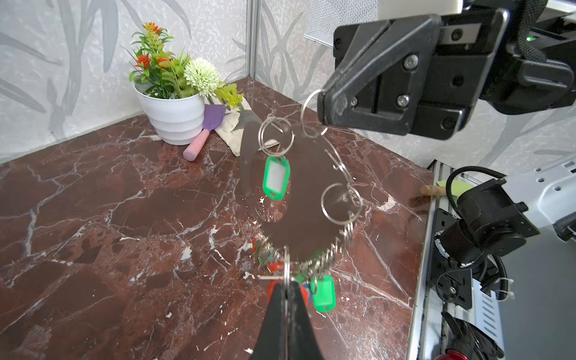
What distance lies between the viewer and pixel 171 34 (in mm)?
537

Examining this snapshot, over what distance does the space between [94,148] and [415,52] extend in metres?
0.565

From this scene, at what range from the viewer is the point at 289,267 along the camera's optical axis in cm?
10.3

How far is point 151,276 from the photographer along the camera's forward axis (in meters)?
0.289

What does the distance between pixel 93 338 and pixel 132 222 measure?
0.485ft

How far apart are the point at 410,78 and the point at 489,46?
0.041m

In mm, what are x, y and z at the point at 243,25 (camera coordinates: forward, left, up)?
(705, 153, 501)

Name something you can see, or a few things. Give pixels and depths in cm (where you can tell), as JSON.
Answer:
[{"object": "pink-handled purple trowel", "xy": [202, 140], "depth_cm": 47.3}, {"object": "keyring", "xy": [299, 199]}]

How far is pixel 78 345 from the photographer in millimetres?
231

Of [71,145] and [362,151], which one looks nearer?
[71,145]

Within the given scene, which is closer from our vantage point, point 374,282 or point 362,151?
point 374,282

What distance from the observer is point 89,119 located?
47.1cm

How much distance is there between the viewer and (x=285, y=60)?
2.414 ft

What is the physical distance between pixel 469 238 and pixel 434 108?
337 millimetres

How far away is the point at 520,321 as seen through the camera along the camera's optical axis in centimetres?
33.9

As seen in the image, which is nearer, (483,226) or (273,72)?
(483,226)

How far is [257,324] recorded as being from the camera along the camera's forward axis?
0.895 ft

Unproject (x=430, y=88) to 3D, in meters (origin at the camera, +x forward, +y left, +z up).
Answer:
(0.135, -0.096, 0.056)
